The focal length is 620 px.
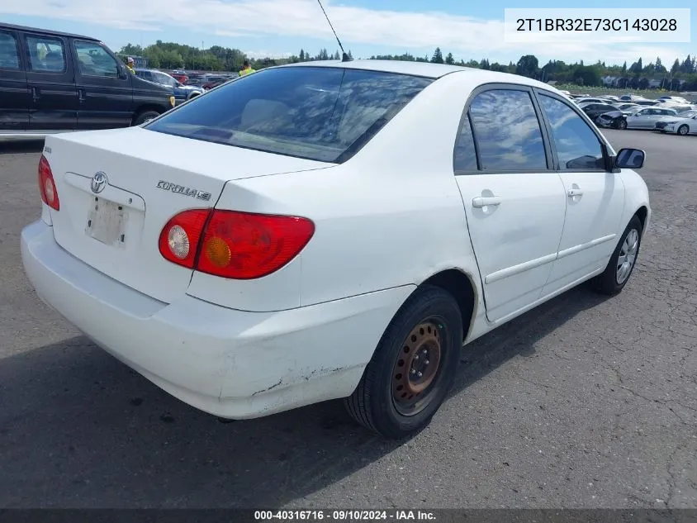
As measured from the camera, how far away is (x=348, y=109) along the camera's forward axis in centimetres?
286

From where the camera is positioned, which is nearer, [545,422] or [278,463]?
[278,463]

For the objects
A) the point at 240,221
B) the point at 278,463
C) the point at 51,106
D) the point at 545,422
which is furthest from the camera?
the point at 51,106

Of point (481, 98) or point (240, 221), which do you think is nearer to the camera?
point (240, 221)

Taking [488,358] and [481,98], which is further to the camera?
[488,358]

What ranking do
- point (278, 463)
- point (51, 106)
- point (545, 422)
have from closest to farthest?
1. point (278, 463)
2. point (545, 422)
3. point (51, 106)

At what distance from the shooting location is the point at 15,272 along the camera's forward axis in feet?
15.0

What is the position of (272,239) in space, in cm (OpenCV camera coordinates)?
(-26, -8, 207)

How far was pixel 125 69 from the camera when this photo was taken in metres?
10.9

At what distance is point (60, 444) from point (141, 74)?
26.0 m

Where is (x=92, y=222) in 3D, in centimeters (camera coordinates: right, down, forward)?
(-105, -16, 254)

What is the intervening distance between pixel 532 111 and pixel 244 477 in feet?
8.58

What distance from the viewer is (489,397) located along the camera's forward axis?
3331mm

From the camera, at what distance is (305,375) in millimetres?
2246

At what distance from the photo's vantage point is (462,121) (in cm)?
300

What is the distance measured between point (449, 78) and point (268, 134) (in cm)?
97

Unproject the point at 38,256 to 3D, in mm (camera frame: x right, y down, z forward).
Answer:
(-1392, -22, 2763)

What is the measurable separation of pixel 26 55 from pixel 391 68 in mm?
8469

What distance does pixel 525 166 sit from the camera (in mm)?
3435

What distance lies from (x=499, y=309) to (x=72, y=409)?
7.21ft

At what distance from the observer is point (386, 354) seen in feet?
8.35

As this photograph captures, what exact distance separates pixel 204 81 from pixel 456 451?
44.8m

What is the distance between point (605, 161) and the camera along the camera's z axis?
4401mm
